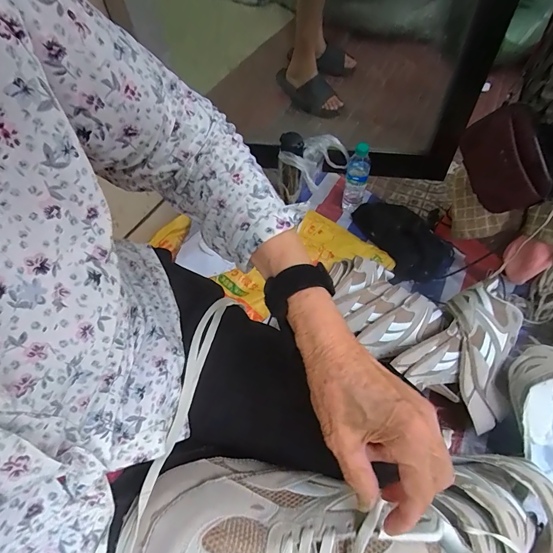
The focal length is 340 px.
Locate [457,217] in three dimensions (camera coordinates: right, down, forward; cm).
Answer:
(46.6, -15.2, 86.1)

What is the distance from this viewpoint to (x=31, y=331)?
20.6 centimetres

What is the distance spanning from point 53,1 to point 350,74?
1652 millimetres

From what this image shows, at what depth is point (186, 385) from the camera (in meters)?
0.34

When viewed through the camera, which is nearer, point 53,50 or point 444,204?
point 53,50

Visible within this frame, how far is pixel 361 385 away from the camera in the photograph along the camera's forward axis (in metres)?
0.23

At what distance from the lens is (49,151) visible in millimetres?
195

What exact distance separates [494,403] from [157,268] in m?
0.67

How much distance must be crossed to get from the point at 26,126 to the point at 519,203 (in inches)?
31.56

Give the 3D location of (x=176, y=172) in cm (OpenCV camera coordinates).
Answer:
(-8.7, -9.1, 30.4)

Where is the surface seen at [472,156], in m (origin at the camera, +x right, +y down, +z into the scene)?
(0.412, -0.250, 0.705)

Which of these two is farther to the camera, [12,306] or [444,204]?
[444,204]

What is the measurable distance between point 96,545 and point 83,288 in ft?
0.68

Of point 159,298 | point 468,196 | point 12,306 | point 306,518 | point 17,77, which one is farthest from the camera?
point 468,196

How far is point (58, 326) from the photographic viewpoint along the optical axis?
0.22 m

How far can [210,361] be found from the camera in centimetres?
38.5

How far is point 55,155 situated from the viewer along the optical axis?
0.652 ft

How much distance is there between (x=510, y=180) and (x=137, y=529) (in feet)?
2.60

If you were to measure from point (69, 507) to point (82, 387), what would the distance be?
83 millimetres

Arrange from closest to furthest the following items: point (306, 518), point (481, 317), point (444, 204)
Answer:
point (306, 518)
point (481, 317)
point (444, 204)

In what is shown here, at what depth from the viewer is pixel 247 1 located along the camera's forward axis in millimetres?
2131

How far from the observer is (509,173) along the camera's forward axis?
0.65m

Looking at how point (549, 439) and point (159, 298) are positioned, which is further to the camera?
point (549, 439)
